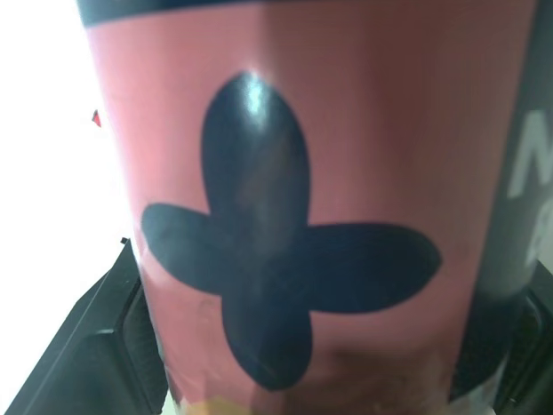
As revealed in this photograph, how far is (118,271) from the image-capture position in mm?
65

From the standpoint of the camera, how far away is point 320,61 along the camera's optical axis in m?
0.036

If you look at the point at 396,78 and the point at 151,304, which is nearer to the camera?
the point at 396,78

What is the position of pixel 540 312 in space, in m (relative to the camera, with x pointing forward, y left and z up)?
(0.057, -0.044, -0.017)

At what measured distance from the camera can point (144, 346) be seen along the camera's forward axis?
62mm

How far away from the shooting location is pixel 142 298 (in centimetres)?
6.2

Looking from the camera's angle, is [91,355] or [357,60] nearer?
[357,60]

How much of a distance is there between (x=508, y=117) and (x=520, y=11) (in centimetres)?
1.1

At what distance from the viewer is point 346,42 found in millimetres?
35

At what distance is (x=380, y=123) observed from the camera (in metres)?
0.038

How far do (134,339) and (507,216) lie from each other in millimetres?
61

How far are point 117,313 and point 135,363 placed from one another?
0.033 ft

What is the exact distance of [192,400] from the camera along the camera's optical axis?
61mm

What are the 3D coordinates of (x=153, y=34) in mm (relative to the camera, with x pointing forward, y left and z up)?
(39, 14, 19)

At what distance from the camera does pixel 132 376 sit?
6.1 centimetres

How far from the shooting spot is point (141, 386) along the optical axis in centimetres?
6.3

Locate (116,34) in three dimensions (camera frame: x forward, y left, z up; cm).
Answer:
(4.2, 1.9, 2.1)

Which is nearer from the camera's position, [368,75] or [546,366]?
[368,75]

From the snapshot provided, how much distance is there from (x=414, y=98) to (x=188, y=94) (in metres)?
0.025

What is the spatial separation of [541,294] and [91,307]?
0.253 feet

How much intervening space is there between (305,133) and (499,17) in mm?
23
